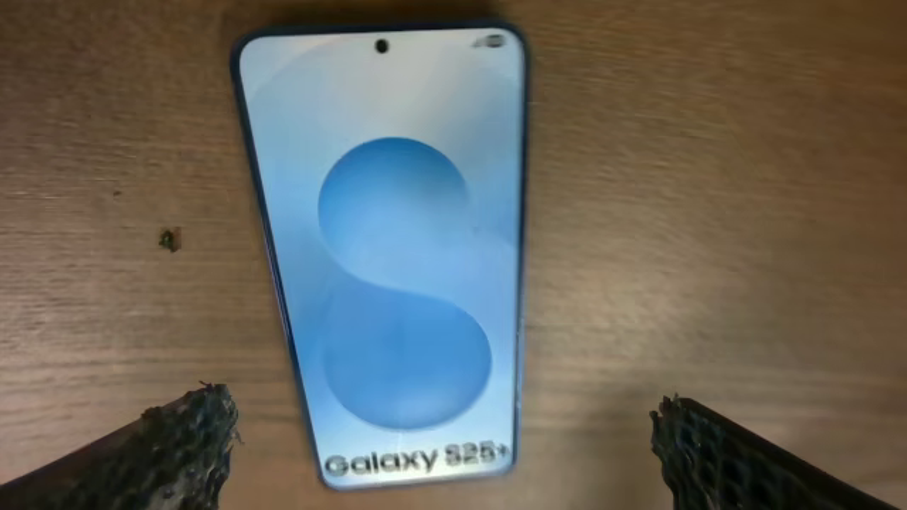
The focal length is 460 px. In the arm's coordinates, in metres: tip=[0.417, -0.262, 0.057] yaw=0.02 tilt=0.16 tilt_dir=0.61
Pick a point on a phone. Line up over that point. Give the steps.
Phone: pixel (383, 108)
Spot straight below the gripper: (428, 300)
Gap right in the image ≈ -0.012 m
Gap up in the image ≈ 0.058 m
Image right, in the arm's axes = (cos(yaw), sin(yaw)) = (cos(0.02), sin(0.02)) = (1.000, 0.020)
Image up, in the arm's axes = (-sin(yaw), cos(yaw)) = (-0.020, 1.000)
Move = gap right × image right + gap up × image up = -0.012 × (1.000, 0.020) + 0.058 × (-0.020, 1.000) = (-0.013, 0.058) m
Target = tip + move = (0.417, -0.262) + (-0.013, 0.058) = (0.404, -0.204) m
Length of the move = √((-0.013)² + 0.058²) = 0.059 m
Lined up already (within 0.02 m)? 0.059 ≥ 0.02, so no
